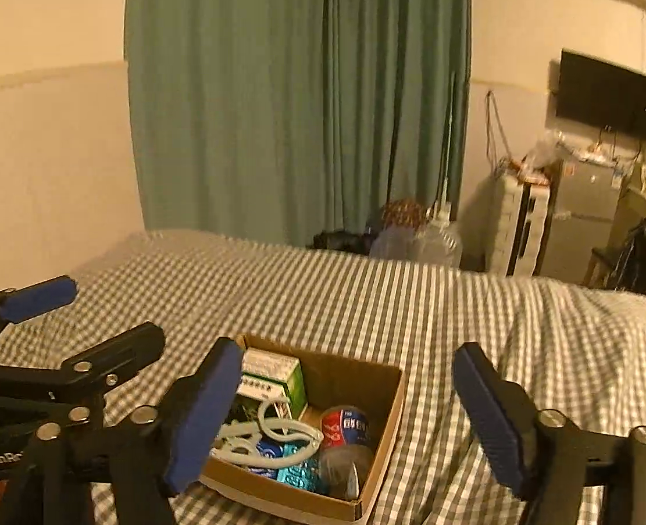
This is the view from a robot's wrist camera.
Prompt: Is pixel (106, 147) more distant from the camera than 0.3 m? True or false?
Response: True.

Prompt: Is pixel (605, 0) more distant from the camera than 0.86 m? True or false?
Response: True.

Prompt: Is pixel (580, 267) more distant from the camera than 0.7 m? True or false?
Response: True.

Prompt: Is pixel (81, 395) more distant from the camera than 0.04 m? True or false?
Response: True.

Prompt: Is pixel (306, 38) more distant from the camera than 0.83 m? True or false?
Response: True.

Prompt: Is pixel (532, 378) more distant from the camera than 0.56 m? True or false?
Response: False.

